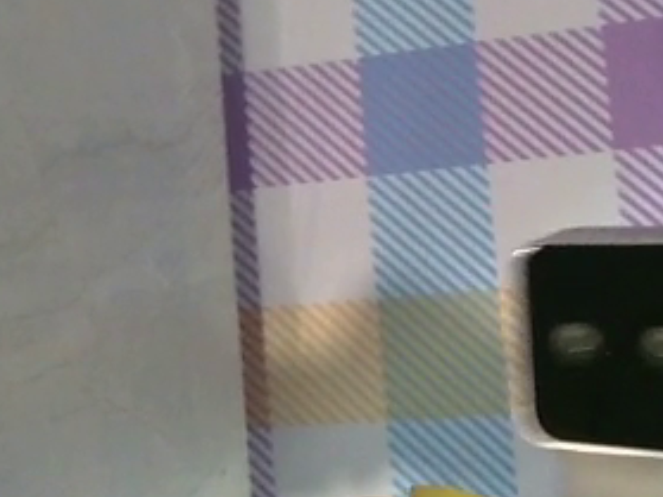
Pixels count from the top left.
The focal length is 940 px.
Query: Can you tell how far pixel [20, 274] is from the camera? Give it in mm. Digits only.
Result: 402
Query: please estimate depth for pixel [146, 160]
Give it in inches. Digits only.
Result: 20.3
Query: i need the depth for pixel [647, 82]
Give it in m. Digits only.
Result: 0.623
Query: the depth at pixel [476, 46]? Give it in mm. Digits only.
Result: 657
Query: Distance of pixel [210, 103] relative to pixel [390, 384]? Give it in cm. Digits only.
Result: 23.6
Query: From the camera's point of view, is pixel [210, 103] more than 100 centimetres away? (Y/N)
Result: N
